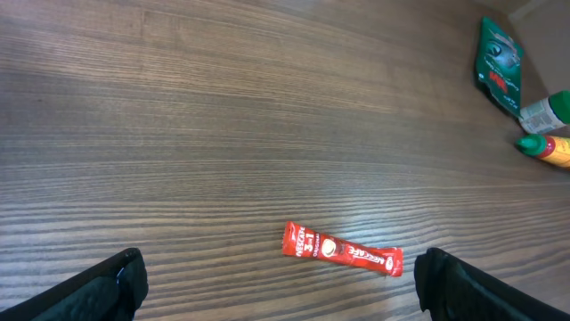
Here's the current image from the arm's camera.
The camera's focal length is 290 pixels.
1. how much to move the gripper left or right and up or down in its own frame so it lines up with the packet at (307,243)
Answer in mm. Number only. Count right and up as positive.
[22, -132]
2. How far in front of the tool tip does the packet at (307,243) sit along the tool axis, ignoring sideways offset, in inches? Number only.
6
